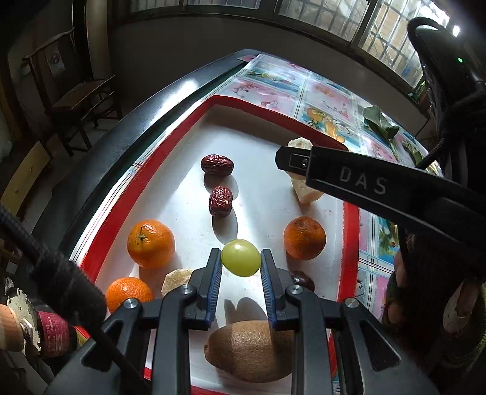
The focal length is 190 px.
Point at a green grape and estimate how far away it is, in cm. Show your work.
Location: (241, 257)
Opposite edges: (226, 243), (255, 272)
Apparent size = sqrt((255 - 226)^2 + (272 - 243)^2) = 41 px
Real size: about 2.6 cm
Depth = focal length * real size / apparent size = 190 * 2.6 / 41 = 12.0 cm
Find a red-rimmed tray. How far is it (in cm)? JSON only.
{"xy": [169, 157], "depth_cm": 17.9}
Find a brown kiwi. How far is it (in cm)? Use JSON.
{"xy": [250, 350], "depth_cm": 8.3}
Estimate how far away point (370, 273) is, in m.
0.17
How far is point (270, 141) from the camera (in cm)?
22.9
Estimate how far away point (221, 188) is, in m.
0.16
